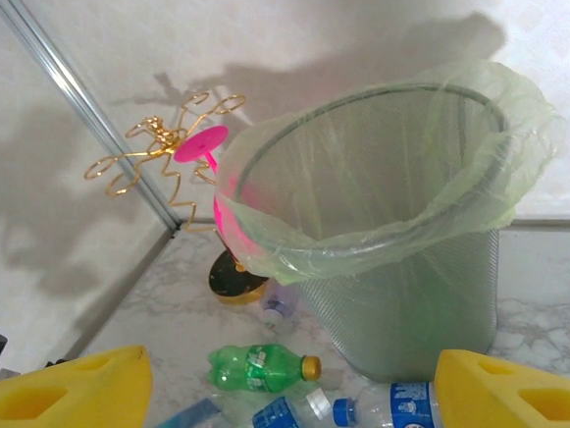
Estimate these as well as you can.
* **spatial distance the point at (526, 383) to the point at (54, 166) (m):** 0.87
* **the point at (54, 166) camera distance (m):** 0.77
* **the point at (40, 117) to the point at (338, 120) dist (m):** 0.60
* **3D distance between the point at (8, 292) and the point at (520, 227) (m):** 0.88
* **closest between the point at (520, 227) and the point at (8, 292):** point at (520, 227)
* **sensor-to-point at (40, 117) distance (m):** 0.75
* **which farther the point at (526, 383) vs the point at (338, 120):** point at (338, 120)
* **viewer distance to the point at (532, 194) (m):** 0.56
